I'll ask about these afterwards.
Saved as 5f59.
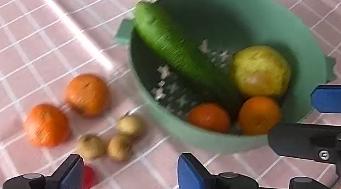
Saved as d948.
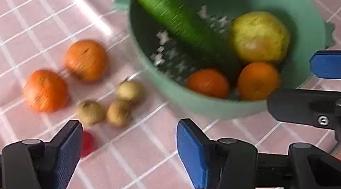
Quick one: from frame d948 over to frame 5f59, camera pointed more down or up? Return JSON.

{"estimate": "up"}

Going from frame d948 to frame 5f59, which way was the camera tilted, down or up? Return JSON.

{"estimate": "up"}

